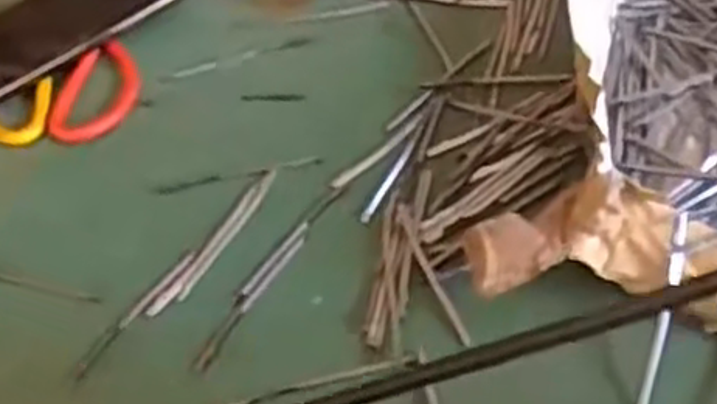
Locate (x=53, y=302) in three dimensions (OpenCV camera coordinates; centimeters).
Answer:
(-17.0, 5.6, 58.1)

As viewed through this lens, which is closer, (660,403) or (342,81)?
(660,403)

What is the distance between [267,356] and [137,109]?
21.7cm

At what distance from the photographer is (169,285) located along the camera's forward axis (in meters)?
0.579

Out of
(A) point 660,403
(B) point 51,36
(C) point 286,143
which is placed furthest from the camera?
(B) point 51,36

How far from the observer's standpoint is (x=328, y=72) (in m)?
0.678

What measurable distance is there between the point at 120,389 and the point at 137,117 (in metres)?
0.198

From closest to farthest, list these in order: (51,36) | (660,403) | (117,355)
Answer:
(660,403), (117,355), (51,36)

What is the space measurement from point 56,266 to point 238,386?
0.140 meters

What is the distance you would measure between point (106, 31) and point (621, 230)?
0.389m

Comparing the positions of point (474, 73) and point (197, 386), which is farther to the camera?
point (474, 73)

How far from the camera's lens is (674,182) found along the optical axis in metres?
0.580

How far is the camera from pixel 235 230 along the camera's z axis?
1.970ft

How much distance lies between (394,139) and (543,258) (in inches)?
5.90

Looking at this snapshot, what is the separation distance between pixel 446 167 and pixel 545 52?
0.415 feet

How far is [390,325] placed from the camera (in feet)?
1.775

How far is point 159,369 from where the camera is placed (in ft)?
1.790

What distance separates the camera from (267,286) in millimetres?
570

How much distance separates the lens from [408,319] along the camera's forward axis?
0.542m

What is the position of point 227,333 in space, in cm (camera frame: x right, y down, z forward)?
(-7.0, 7.0, 55.4)

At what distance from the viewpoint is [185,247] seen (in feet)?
1.952

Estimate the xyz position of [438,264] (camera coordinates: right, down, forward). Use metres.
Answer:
(0.045, 0.035, 0.564)
